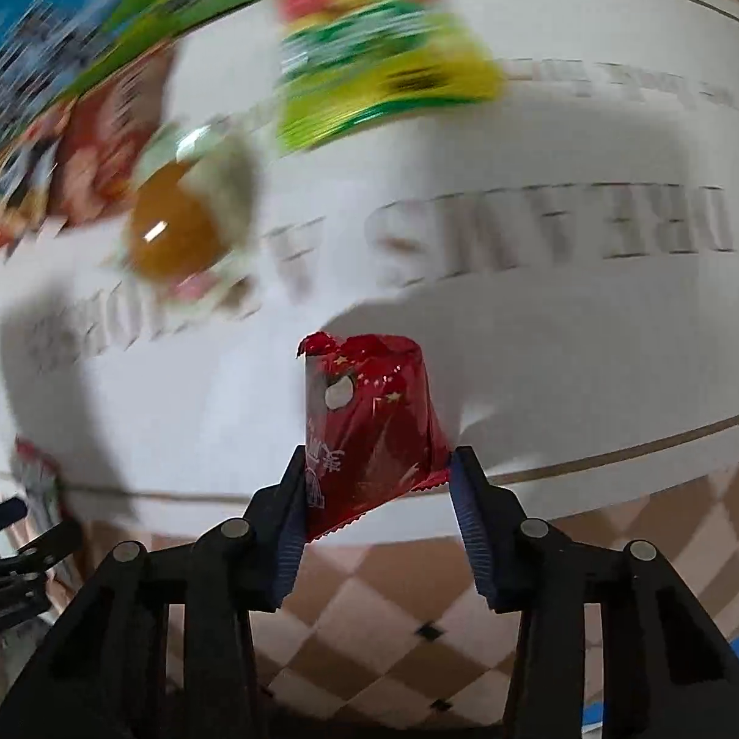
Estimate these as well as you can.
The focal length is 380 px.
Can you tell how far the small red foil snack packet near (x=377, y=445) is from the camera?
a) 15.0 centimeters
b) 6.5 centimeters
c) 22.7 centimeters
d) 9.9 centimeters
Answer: d) 9.9 centimeters
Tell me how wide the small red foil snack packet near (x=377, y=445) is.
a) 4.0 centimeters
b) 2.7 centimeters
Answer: a) 4.0 centimeters
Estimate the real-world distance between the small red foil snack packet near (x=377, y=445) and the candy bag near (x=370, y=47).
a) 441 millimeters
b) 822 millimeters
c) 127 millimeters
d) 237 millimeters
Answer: c) 127 millimeters
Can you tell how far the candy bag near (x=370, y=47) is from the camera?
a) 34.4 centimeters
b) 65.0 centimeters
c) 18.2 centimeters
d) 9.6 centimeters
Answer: d) 9.6 centimeters
